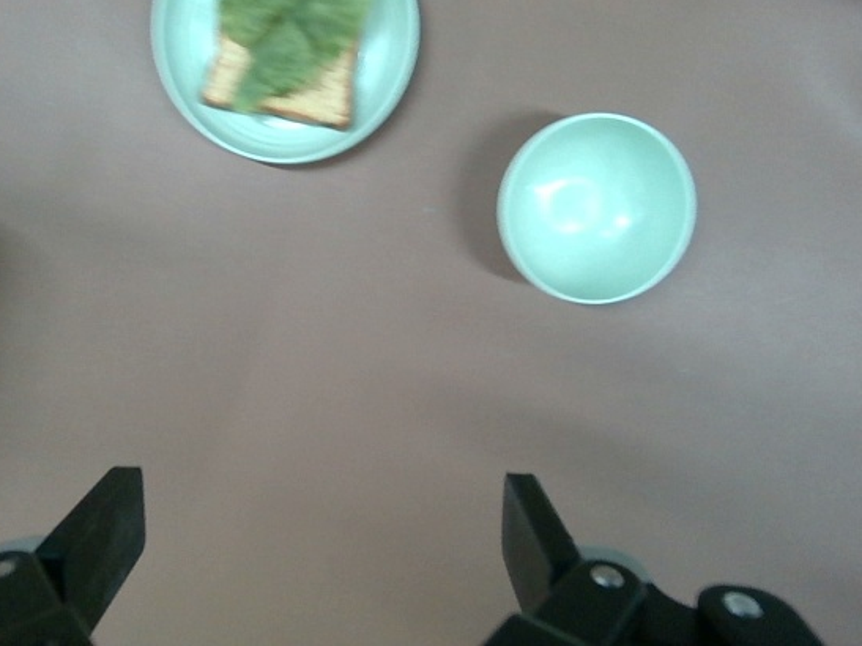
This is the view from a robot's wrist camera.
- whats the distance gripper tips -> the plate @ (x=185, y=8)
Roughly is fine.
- Measured at the fingertips, my distance to the plate @ (x=185, y=8) is 17 in.
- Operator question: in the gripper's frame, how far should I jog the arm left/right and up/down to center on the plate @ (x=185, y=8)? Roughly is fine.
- To line the gripper up with the plate @ (x=185, y=8) in its own frame, it should move 5 in left and 9 in up.
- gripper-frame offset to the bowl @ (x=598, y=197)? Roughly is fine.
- In the gripper's frame, the offset from the fingertips to the bowl @ (x=598, y=197) is 7 in right, 4 in up and 12 in forward.
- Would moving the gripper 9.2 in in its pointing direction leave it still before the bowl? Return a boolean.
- True
